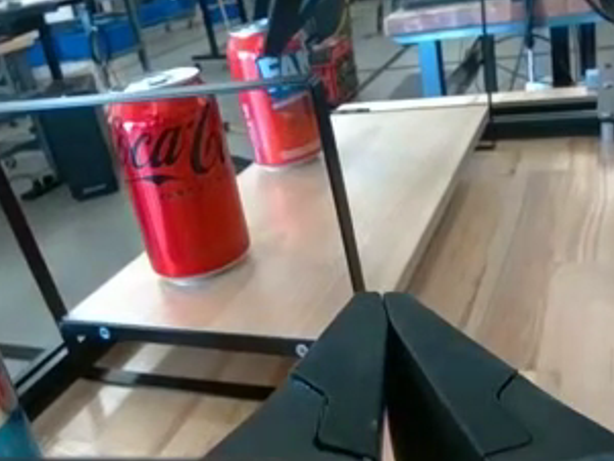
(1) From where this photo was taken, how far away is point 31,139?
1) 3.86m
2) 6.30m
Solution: 1
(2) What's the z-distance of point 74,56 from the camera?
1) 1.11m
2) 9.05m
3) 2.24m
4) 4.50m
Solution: 4
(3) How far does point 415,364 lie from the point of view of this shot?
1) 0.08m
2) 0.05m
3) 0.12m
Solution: 1
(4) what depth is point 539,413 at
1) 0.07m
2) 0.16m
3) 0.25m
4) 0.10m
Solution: 1
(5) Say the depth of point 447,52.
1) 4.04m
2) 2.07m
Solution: 2
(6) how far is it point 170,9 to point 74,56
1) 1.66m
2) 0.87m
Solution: 2
